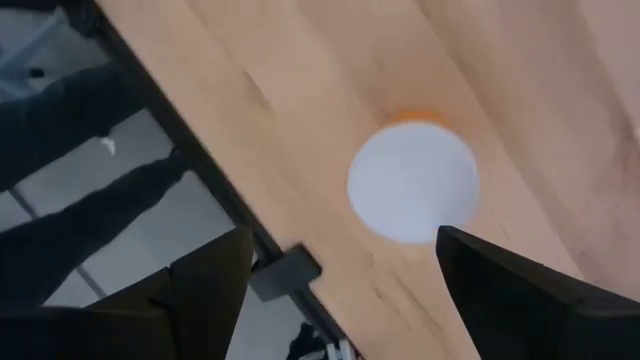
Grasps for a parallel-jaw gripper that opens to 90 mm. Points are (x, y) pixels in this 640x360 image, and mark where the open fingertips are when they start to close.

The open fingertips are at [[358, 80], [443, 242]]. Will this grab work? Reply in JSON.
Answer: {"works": true}

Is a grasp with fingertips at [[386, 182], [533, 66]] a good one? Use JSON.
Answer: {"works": false, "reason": "finger_hits_object"}

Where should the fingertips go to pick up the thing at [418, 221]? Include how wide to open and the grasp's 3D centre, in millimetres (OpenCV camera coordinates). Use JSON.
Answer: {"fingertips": [[336, 152], [499, 168]], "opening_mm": 67, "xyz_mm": [40, -10, 137]}

